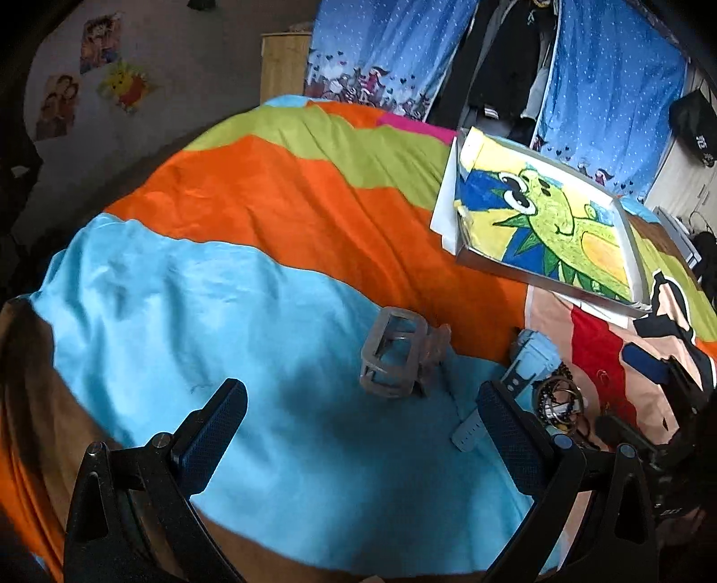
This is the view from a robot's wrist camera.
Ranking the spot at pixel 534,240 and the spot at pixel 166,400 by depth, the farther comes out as the spot at pixel 534,240.
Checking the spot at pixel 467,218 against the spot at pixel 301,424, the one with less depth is the spot at pixel 301,424.
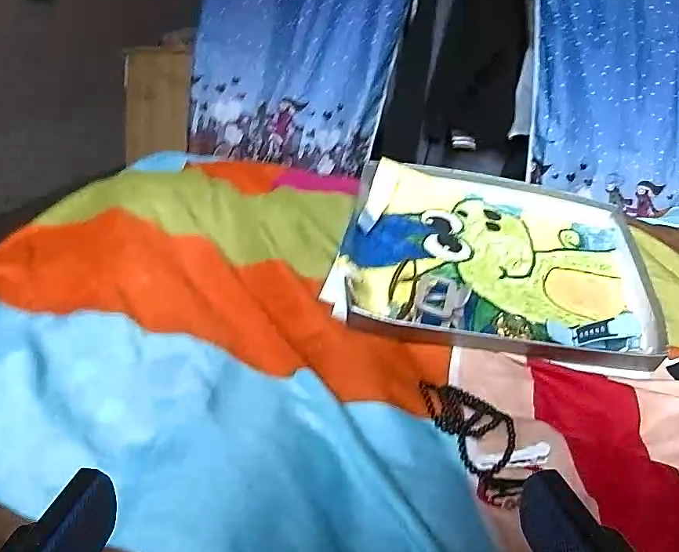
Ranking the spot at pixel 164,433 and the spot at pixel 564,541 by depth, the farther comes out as the spot at pixel 164,433.
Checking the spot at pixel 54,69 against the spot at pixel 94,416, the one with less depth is the spot at pixel 94,416.
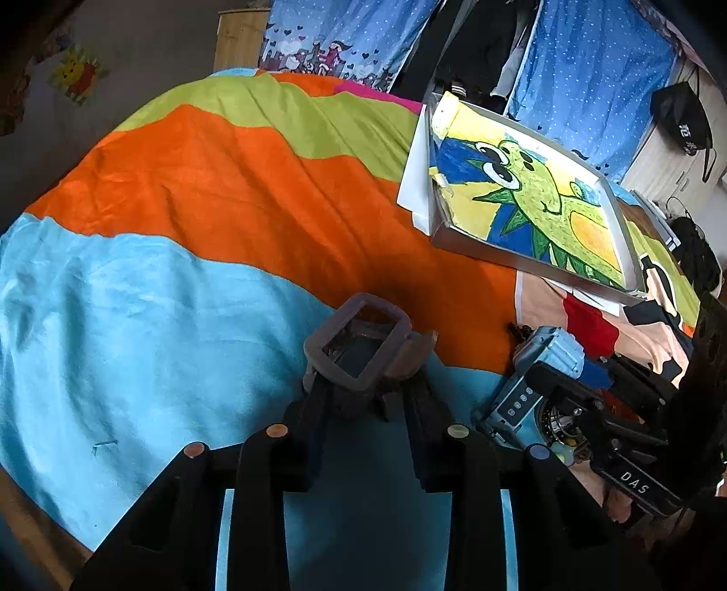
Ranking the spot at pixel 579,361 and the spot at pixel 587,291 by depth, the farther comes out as the spot at pixel 587,291.
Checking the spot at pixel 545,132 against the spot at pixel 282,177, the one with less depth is the spot at pixel 282,177.
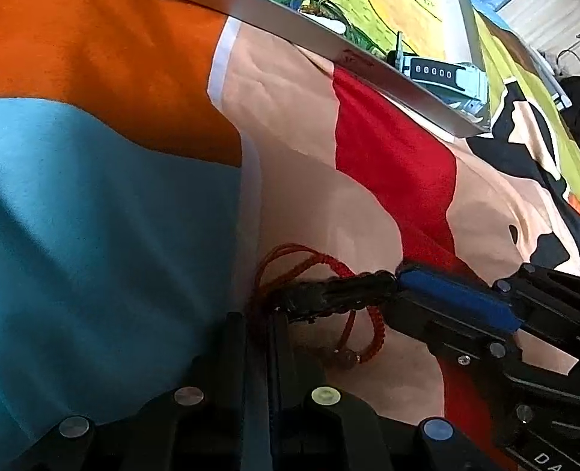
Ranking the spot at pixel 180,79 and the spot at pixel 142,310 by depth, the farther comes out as the spot at pixel 180,79.
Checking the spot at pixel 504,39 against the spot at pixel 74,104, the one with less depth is the spot at pixel 74,104.
